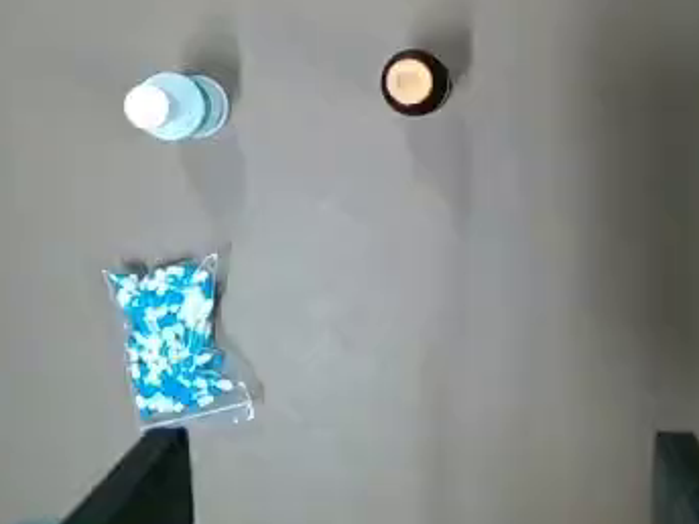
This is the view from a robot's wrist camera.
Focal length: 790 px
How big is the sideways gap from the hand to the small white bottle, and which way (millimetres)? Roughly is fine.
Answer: Left: 191 mm
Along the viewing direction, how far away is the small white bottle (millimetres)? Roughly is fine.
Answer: About 522 mm
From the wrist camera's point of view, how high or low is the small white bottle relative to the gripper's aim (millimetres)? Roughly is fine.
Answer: Up: 58 mm
